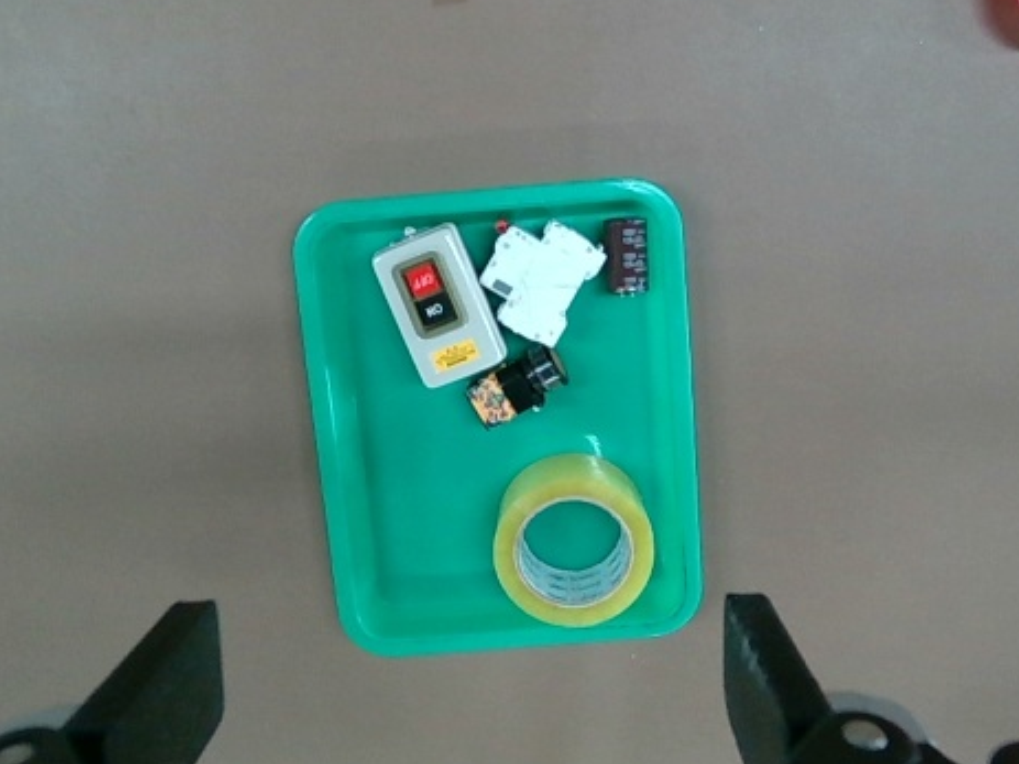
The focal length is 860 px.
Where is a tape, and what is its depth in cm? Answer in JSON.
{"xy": [599, 591], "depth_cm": 60.6}
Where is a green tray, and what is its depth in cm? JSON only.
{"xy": [419, 474], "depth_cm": 63.2}
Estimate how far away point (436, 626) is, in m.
0.632
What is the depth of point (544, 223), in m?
0.592
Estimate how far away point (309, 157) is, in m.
0.595
